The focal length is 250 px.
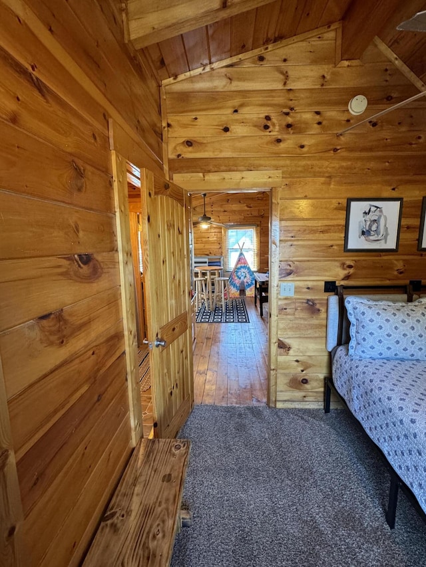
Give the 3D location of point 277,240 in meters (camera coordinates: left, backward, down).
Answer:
(-0.57, -2.23, -0.38)

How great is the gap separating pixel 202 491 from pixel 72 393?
1.29m

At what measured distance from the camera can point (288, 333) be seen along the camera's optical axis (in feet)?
7.72

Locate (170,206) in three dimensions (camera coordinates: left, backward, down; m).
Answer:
(0.31, -1.87, -0.57)

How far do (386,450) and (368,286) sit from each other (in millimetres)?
1281

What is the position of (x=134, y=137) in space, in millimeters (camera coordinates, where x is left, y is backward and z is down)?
(469, -1501, -870)

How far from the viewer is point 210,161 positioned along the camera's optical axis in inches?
85.6

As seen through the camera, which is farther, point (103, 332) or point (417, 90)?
point (417, 90)

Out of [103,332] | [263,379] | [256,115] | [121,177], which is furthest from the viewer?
[263,379]

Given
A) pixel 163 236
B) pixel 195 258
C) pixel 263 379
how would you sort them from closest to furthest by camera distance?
pixel 163 236, pixel 263 379, pixel 195 258

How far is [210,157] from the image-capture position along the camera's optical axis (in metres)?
2.17

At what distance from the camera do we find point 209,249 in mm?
8164

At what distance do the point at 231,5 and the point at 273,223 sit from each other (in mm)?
1383

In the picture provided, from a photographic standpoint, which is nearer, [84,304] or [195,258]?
[84,304]

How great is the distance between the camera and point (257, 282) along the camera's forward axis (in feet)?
20.2

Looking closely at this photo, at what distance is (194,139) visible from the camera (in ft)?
7.04

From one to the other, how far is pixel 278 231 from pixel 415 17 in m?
1.37

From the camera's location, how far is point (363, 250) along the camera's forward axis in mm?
2205

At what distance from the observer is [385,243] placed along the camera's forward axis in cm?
220

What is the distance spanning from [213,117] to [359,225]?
5.05ft

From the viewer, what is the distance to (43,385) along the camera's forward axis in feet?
2.40

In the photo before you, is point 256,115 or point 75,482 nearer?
point 75,482

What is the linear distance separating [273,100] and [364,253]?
1506 millimetres
